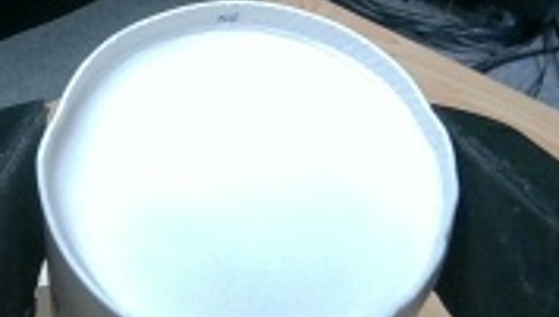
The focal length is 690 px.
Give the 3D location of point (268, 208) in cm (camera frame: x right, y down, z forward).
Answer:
(-0.2, 0.6, 8.4)

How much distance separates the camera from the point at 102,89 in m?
0.090

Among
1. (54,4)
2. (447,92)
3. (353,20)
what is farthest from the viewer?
(54,4)

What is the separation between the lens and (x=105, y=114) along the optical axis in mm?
88

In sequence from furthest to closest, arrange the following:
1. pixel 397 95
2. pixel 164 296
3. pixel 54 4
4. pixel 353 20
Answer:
pixel 54 4 > pixel 353 20 > pixel 397 95 > pixel 164 296

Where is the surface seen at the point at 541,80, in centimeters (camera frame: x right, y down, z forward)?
(55.6, -17.3, 158.0)

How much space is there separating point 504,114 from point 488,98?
1.7 cm

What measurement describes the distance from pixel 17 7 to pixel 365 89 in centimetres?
131.1

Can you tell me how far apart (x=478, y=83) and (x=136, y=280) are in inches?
18.56

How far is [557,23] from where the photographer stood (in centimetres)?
175.2

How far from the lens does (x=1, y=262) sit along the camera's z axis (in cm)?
7.3

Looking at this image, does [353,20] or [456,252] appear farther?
[353,20]

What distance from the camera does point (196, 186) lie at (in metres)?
0.084

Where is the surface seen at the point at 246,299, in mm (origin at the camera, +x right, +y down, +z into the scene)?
(-4, 16, 77)

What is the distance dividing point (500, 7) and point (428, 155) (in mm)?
1655

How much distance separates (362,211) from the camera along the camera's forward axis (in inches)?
3.40

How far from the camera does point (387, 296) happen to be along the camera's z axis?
8.0cm

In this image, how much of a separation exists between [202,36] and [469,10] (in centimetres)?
171.0

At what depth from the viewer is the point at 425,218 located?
3.43 inches

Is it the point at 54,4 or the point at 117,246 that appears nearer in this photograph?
the point at 117,246

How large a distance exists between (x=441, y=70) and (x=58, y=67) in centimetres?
103.2

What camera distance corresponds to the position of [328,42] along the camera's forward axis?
99 mm

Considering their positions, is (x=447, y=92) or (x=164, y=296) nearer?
(x=164, y=296)
